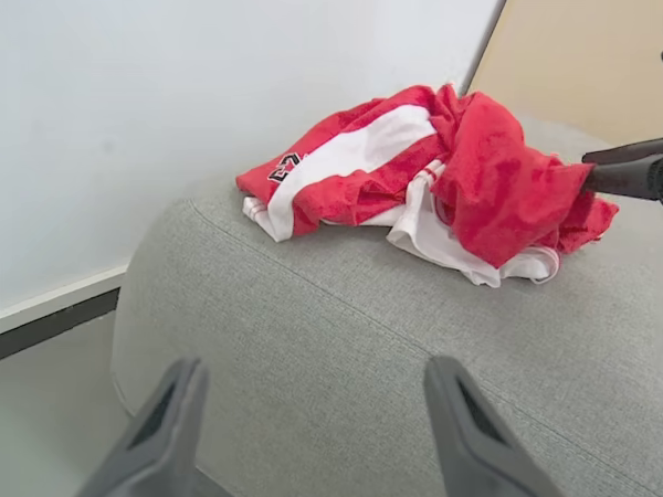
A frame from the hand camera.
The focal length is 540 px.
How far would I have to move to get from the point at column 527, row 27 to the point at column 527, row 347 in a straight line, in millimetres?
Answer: 1311 millimetres
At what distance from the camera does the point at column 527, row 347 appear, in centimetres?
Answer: 37.9 centimetres
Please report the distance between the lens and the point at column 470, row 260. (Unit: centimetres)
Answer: 41.3 centimetres
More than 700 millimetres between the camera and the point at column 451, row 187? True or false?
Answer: False
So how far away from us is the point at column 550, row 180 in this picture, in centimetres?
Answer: 39.9 centimetres
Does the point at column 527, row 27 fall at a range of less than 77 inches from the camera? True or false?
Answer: True
